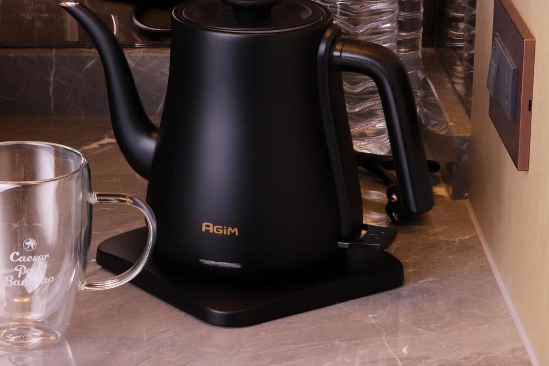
what depth is the kettle base plate at column 253, row 293 at
Reply in plain English.
Answer: Close to 127 cm.
Is the kettle lid at column 252, row 12 in excess of 290 cm from the lens?
Answer: no
At what distance from the camera does the spot at pixel column 450, row 142 appear? Reply in plain English.
Answer: Depth: 144 cm.
